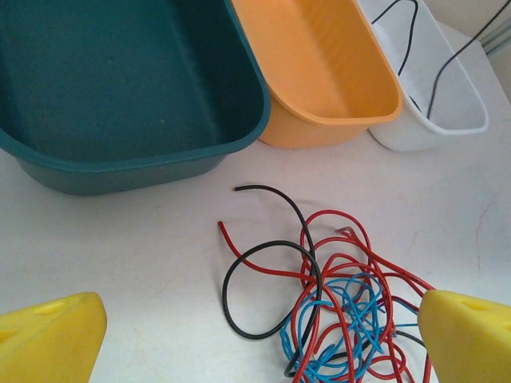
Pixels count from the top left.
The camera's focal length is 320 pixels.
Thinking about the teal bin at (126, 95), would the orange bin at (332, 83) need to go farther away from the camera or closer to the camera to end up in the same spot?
Closer.

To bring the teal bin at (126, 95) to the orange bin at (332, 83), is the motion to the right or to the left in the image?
Right.

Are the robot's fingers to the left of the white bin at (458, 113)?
Yes.

